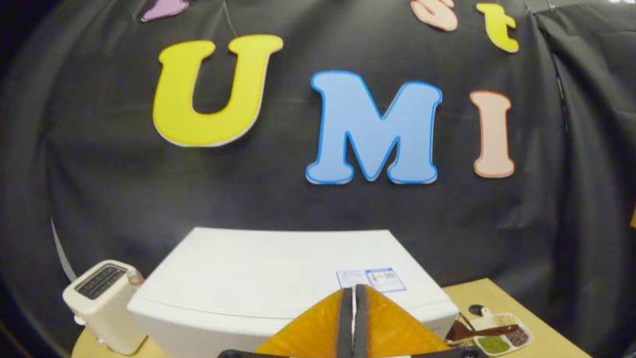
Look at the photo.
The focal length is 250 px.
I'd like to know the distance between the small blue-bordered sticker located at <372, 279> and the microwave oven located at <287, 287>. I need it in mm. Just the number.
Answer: 120
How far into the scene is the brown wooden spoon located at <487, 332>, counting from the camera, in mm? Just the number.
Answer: 273
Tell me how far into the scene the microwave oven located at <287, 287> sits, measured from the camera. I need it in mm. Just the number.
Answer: 298
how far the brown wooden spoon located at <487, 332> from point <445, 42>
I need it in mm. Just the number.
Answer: 842
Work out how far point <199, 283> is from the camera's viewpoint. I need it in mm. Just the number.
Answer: 282
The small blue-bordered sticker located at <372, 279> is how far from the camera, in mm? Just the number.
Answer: 317
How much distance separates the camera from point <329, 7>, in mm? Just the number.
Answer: 527
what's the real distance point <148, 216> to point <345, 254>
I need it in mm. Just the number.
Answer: 521
